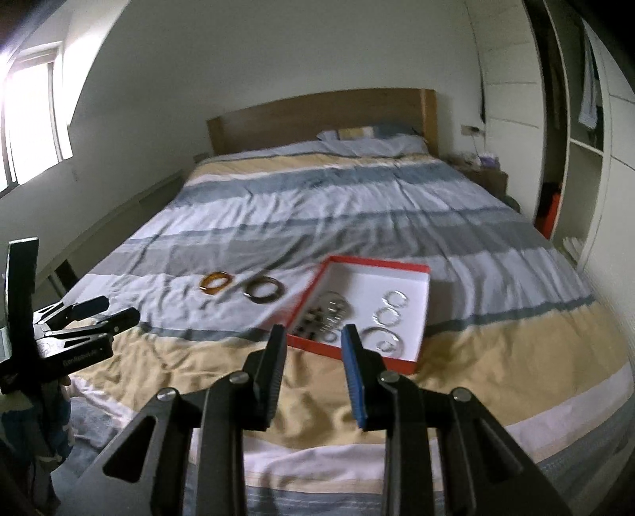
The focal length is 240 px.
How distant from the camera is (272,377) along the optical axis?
0.274 ft

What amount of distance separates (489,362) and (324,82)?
1.958 metres

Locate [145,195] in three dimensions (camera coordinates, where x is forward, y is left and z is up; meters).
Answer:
(1.563, 1.365, 0.574)

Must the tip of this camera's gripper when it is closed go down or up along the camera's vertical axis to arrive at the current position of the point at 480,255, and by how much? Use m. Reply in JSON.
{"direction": "up", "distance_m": 0.064}

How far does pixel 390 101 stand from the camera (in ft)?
4.716

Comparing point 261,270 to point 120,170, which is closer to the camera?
point 261,270

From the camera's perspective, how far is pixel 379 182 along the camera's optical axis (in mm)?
976

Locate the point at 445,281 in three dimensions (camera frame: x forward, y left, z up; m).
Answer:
(0.422, -0.254, -0.027)

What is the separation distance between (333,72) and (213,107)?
1.038 m

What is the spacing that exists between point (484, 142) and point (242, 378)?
90.59 inches

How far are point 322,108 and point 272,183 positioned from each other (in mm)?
896

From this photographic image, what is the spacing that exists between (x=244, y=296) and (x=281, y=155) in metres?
1.271

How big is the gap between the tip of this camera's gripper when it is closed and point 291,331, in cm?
26.8

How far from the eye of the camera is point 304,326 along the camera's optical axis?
1.329ft

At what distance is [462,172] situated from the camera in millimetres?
1397

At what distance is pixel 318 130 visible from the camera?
5.398ft

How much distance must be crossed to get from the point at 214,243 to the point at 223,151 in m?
1.508

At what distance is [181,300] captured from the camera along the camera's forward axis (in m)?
0.503

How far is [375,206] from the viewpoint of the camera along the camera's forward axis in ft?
2.508

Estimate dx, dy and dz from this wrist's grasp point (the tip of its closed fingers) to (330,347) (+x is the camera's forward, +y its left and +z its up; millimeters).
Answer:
(200, -22, -77)

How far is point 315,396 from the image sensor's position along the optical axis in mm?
289

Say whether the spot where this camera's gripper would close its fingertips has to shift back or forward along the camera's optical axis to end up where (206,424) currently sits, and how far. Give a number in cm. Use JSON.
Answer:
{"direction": "back", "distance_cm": 7.4}

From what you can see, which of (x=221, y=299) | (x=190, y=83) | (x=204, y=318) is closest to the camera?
(x=204, y=318)

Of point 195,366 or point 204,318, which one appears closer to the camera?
point 195,366

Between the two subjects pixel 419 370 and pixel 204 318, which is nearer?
pixel 419 370

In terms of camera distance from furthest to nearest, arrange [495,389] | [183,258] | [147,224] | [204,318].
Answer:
[147,224] > [183,258] > [204,318] > [495,389]

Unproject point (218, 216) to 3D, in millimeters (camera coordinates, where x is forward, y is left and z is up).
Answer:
(907, 381, 203)
